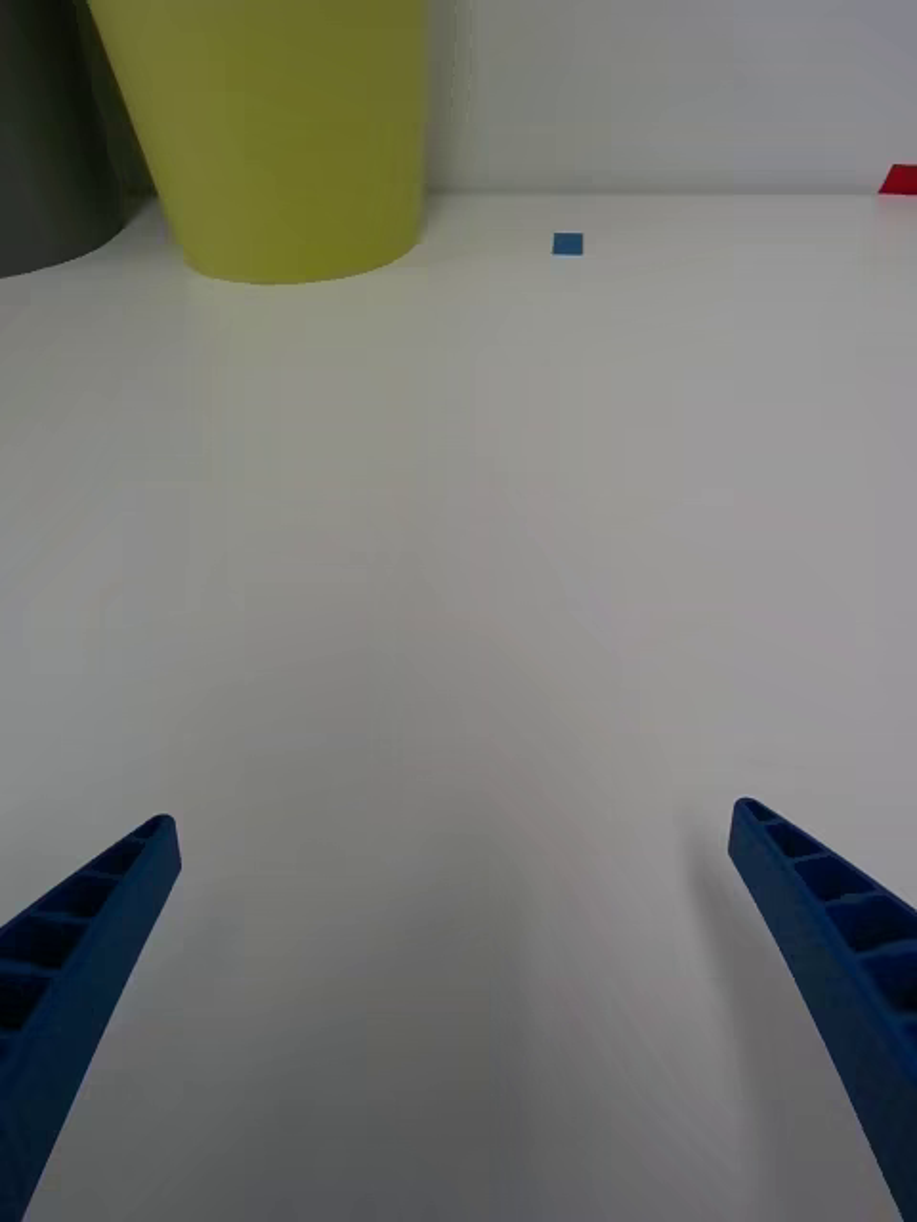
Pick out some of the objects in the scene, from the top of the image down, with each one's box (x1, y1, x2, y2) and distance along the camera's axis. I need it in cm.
1. yellow bucket: [90, 0, 426, 283]; 38.1 cm
2. dark gray bucket: [0, 0, 124, 277]; 44.9 cm
3. small blue square: [552, 233, 585, 256]; 47.5 cm

